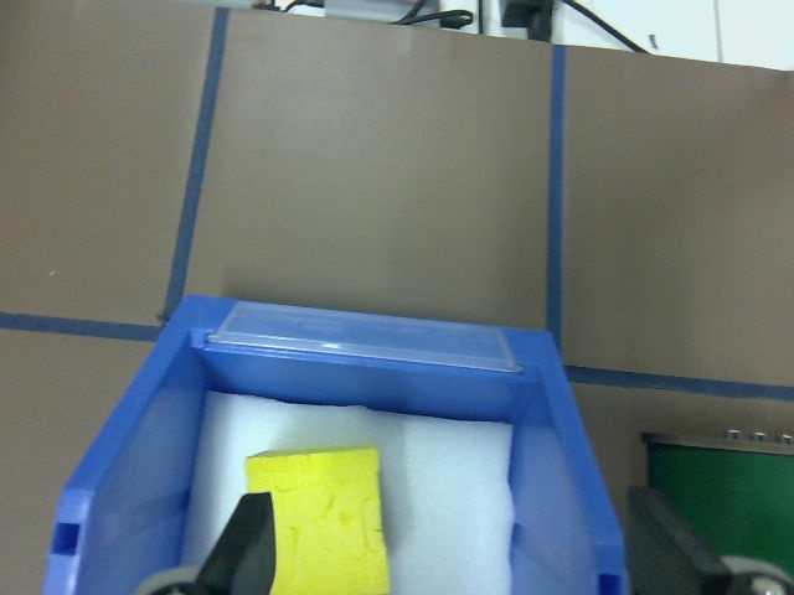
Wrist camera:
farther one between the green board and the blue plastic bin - The green board
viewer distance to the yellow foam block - 24.4 cm
